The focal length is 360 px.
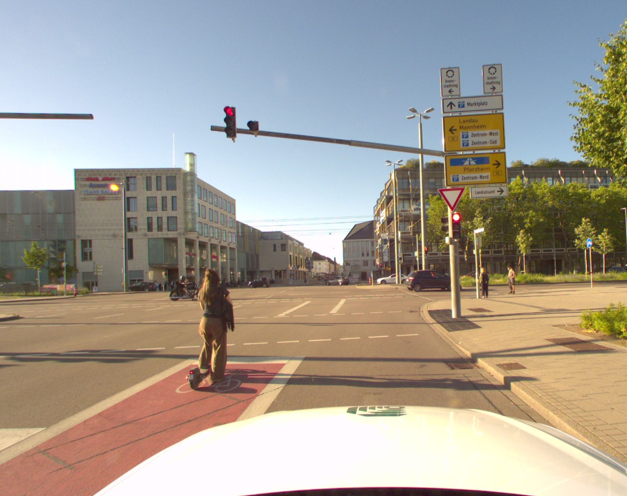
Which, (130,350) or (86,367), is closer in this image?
(86,367)

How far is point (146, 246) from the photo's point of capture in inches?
2633

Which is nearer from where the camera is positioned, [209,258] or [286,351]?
[286,351]

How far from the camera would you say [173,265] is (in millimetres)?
70348

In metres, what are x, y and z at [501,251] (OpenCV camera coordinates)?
(36.14, 0.48, 63.17)

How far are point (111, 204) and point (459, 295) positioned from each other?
64.8 metres

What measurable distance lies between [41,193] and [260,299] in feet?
210

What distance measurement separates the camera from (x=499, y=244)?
182 feet

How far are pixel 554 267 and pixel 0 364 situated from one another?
79262 mm

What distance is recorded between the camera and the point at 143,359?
6.81 metres

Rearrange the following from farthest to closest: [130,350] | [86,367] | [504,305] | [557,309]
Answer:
1. [504,305]
2. [557,309]
3. [130,350]
4. [86,367]

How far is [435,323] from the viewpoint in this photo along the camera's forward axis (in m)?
9.66

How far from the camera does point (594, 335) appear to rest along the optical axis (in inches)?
248

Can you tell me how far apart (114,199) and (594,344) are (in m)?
73.5

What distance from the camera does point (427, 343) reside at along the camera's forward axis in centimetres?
702

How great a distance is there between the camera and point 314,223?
123 feet

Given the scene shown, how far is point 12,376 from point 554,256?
74803mm

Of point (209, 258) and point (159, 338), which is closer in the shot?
point (159, 338)

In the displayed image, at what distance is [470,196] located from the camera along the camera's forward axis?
10.5m

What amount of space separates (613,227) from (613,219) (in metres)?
1.62

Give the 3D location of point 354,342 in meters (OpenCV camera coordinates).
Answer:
(0.92, 2.01, 7.51)

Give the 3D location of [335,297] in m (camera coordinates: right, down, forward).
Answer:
(1.53, 3.03, 22.19)

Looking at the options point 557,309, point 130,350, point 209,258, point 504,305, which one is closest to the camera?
point 130,350
